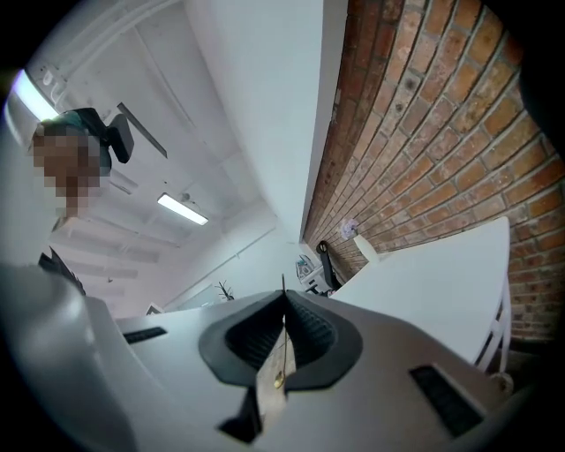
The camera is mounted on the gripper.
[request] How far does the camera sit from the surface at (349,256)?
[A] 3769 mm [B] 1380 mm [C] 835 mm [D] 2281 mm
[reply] [B]
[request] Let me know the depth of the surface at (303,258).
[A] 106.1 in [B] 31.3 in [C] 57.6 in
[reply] [A]
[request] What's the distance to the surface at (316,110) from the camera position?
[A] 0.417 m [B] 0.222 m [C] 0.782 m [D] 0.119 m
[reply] [A]
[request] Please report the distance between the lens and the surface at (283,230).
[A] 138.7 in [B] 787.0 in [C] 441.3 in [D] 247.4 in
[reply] [A]
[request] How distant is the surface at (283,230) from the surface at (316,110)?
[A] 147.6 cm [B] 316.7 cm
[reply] [B]
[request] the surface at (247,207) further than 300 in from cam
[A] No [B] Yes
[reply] [A]
